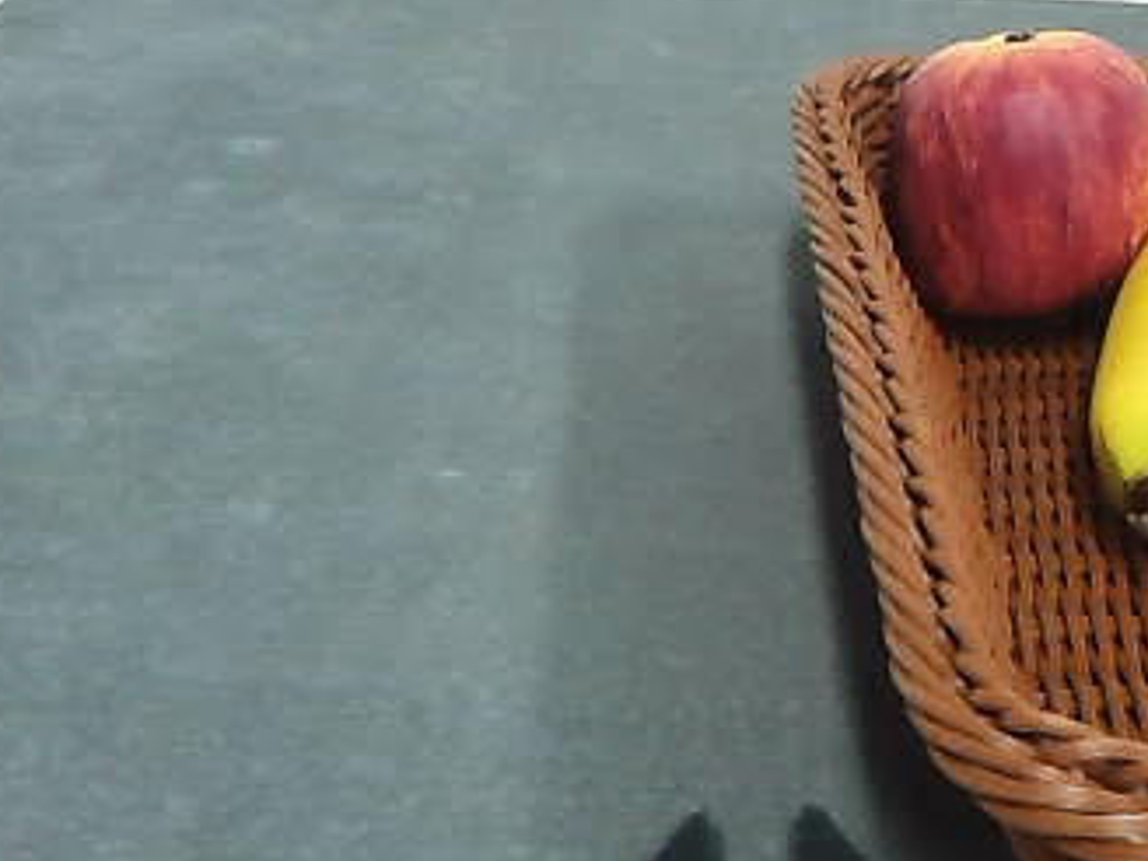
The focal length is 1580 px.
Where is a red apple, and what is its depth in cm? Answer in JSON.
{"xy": [1030, 145], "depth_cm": 36.4}
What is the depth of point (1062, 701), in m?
0.291
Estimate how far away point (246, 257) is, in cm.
45.0
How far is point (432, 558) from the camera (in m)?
0.338
